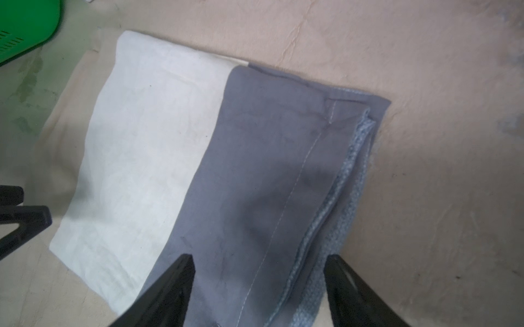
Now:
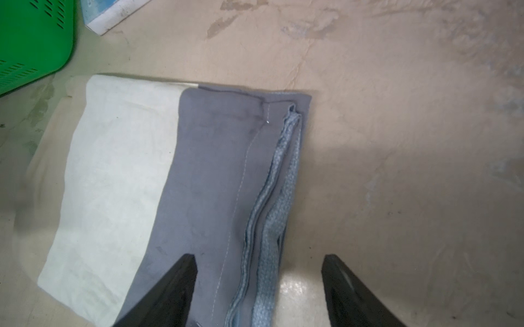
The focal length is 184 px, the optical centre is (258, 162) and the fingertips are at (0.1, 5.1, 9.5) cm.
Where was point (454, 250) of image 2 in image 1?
[460, 210]
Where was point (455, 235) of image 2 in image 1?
[462, 194]
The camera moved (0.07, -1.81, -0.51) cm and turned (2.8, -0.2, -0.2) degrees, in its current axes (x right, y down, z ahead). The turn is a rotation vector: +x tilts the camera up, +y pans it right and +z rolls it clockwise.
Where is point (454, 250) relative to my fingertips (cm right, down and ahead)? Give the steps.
Match in image 1: (460, 210)
Lens distortion: small, but non-square pixels can throw off triangulation
Depth ≈ 11.4 cm
Right of the camera ≈ 12.2 cm
Down from the camera ≈ 5.1 cm
Offset = (right, down, depth) - fingertips = (12.2, 5.1, 11.4) - (0.1, 5.1, 9.5) = (12.1, 0.0, 1.9) cm
Would closing now pinch that exact spot? no
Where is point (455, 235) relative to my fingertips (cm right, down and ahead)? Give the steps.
Match in image 1: (462, 194)
Lens distortion: small, but non-square pixels can throw off triangulation
Depth ≈ 11.5 cm
Right of the camera ≈ 12.4 cm
Down from the camera ≈ 4.3 cm
Offset = (right, down, depth) - fingertips = (12.4, 4.3, 11.5) - (0.1, 5.1, 9.5) = (12.3, -0.8, 2.0) cm
Would closing now pinch that exact spot? no
